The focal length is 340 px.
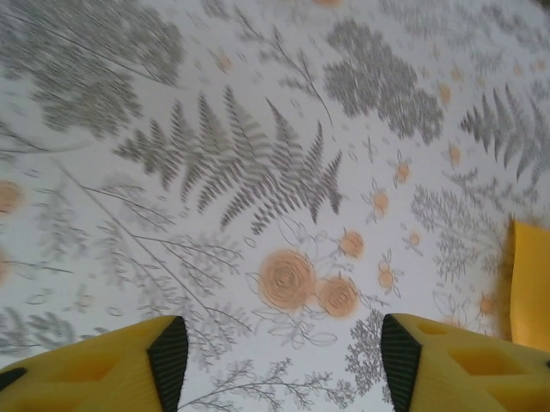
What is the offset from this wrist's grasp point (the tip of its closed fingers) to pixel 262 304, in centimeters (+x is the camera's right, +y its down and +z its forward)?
(-1.2, 3.0, 12.7)

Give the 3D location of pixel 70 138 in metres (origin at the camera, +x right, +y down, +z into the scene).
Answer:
(-0.125, -0.041, 0.199)

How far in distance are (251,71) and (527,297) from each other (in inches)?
11.30

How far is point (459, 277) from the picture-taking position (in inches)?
10.96

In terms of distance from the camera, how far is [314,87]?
10.31 inches

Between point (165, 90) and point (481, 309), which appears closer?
point (165, 90)

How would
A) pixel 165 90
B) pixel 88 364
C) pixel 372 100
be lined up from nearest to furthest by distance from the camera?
pixel 88 364 < pixel 165 90 < pixel 372 100

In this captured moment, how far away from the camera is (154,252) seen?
0.670 ft

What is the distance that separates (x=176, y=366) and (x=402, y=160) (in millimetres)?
246

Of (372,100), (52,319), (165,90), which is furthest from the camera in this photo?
(372,100)

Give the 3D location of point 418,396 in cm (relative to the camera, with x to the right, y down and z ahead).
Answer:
(3.0, 4.0, 7.0)

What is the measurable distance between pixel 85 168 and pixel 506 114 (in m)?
0.375

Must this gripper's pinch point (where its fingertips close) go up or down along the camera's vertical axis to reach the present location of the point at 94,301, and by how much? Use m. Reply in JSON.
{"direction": "down", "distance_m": 0.020}

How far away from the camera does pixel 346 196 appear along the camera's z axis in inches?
10.05

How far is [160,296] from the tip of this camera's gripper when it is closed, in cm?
13.1

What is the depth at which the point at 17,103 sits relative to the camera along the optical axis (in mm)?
193

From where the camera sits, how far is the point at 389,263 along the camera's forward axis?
25.8 centimetres

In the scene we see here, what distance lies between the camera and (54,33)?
0.206 m

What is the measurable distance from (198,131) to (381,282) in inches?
6.79

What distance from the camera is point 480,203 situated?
30.0cm

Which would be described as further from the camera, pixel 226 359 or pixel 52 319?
pixel 226 359

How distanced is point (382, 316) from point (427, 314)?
42 millimetres

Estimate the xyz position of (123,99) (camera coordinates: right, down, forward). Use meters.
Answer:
(-0.099, -0.069, 0.213)

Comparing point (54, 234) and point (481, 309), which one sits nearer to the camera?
point (54, 234)

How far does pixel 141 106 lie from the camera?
0.709 ft

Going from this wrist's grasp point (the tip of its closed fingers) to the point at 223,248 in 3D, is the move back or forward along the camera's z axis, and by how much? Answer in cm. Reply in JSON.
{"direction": "forward", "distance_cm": 12.5}

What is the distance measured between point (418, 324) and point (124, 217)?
0.177 m
